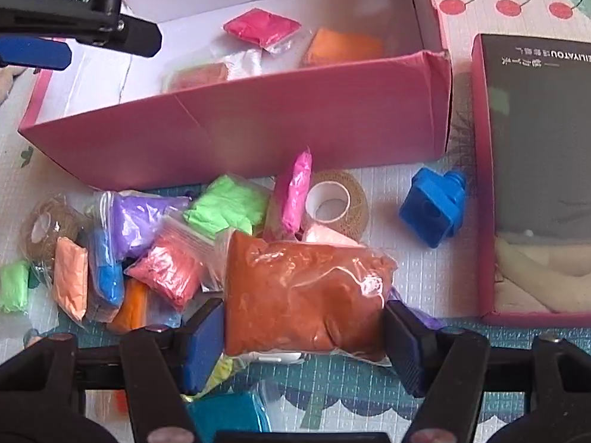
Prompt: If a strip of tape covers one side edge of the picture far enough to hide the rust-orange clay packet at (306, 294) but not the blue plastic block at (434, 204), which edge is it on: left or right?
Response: Left

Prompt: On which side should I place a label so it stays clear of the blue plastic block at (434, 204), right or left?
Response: Left

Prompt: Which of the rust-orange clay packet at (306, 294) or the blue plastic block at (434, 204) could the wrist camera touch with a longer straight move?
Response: The blue plastic block

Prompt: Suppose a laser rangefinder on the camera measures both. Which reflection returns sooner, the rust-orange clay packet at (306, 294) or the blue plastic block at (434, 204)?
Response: The rust-orange clay packet

